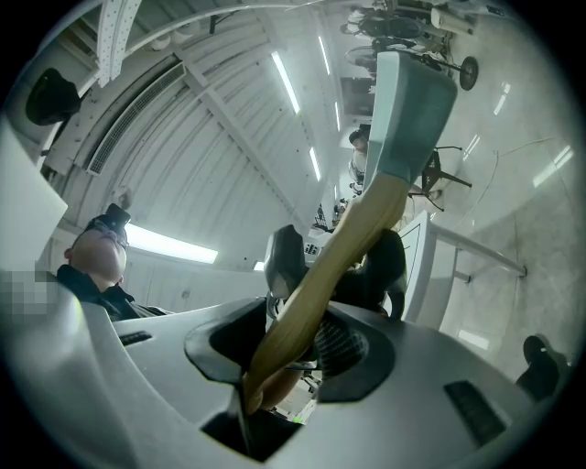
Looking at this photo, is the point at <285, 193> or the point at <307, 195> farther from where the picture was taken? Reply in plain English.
In terms of distance to the camera, between the point at <285, 193> and the point at <307, 195> the larger belongs to the point at <307, 195>.
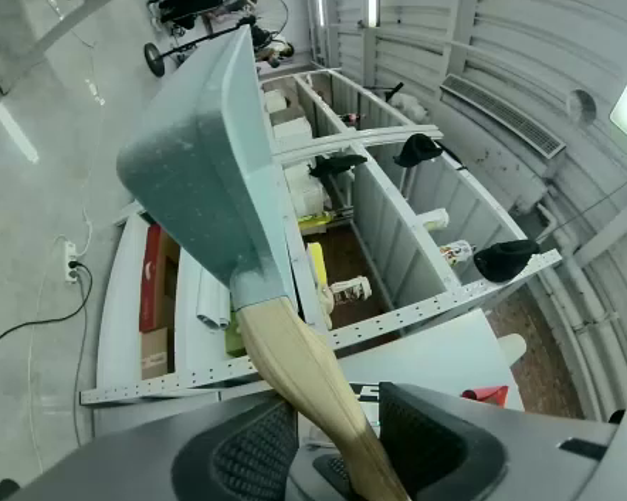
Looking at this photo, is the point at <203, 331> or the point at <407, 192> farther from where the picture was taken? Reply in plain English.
In terms of distance to the camera, between the point at <203, 331> and the point at <407, 192> the larger belongs to the point at <407, 192>.
